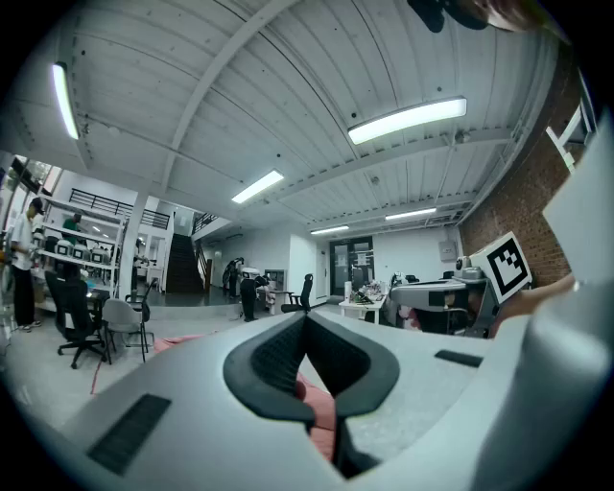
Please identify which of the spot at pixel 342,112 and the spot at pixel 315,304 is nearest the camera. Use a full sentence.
Of the spot at pixel 342,112 and the spot at pixel 315,304, the lower depth value goes to the spot at pixel 342,112.
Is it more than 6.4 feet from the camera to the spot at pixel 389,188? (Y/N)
Y
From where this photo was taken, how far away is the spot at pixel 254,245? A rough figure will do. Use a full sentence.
Relative to the camera, the spot at pixel 254,245 sits at a depth of 16 feet.
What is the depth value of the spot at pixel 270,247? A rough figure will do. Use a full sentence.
In this image, the depth of the spot at pixel 270,247 is roughly 15 feet.
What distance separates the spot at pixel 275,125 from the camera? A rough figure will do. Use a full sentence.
The camera is separated from the spot at pixel 275,125 by 5 feet.
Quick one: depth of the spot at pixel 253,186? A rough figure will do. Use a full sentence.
The estimated depth of the spot at pixel 253,186 from the camera is 7 feet.
